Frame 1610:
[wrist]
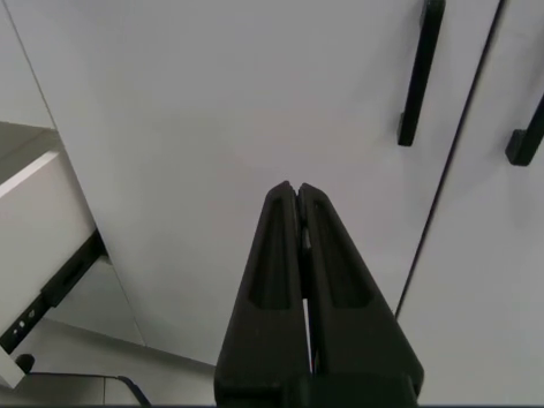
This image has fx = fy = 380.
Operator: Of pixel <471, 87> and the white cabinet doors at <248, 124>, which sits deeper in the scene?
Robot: the white cabinet doors at <248, 124>
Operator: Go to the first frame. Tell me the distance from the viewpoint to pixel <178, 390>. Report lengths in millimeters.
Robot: about 677 mm
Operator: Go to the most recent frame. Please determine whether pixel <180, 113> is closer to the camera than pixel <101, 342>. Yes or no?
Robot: yes
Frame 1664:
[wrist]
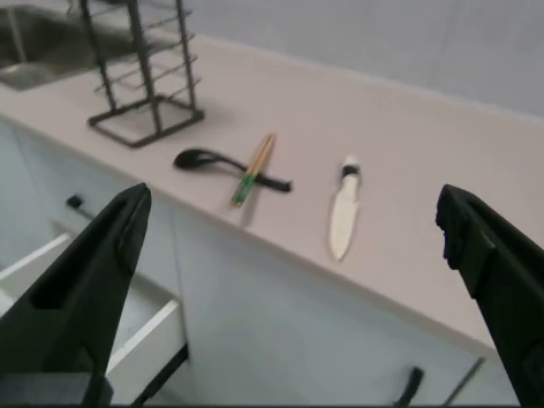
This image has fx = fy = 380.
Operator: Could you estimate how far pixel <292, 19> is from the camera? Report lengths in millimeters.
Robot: about 891 mm
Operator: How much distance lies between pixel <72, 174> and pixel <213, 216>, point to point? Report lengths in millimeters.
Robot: about 296 mm
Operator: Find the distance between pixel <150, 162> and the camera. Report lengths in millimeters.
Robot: about 509 mm
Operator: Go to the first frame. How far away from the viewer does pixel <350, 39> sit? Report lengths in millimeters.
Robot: about 242 mm
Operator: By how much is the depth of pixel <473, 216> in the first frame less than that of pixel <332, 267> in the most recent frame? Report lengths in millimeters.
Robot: 77 mm
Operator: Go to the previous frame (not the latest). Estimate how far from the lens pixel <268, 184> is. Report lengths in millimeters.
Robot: about 338 mm
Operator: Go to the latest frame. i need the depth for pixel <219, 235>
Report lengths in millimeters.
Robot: about 437 mm
